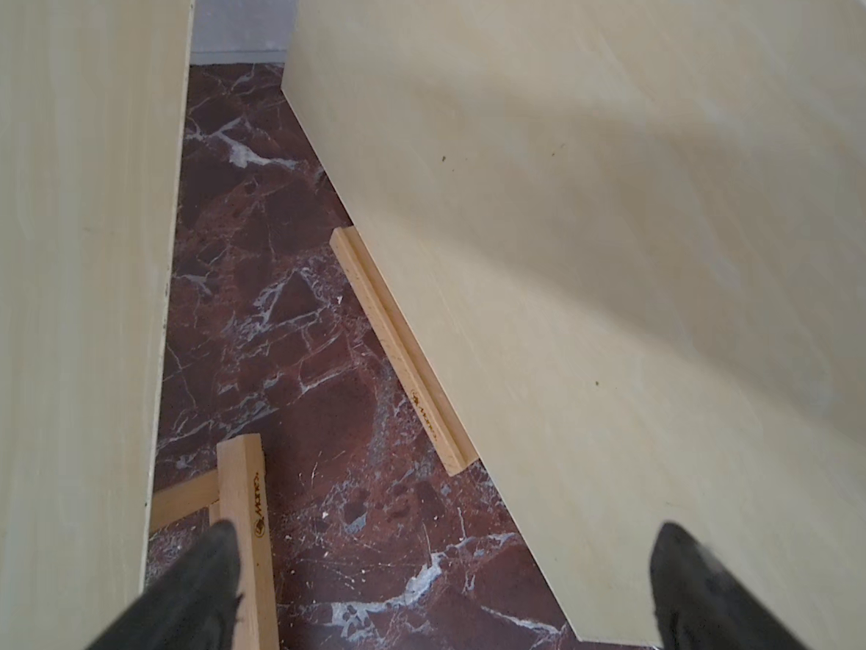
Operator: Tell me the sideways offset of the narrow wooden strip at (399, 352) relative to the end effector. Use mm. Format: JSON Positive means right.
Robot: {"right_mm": -33}
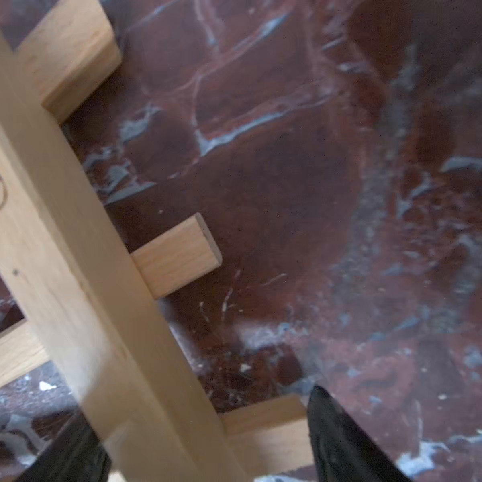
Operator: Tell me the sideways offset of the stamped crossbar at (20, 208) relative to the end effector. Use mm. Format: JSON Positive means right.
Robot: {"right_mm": -47}
